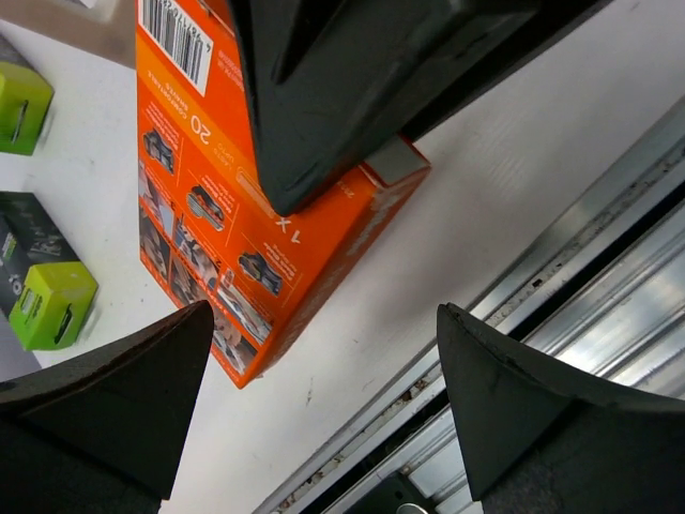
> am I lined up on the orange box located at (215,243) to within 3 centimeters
no
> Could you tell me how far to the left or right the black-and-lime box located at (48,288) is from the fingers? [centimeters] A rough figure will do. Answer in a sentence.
The TCP must translate sideways to align with the black-and-lime box located at (48,288), by 32 centimeters to the left.
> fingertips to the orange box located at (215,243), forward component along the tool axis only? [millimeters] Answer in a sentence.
The orange box located at (215,243) lies ahead of the gripper tips, along the gripper axis, by 24 millimeters.
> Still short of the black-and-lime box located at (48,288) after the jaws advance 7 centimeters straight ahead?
yes
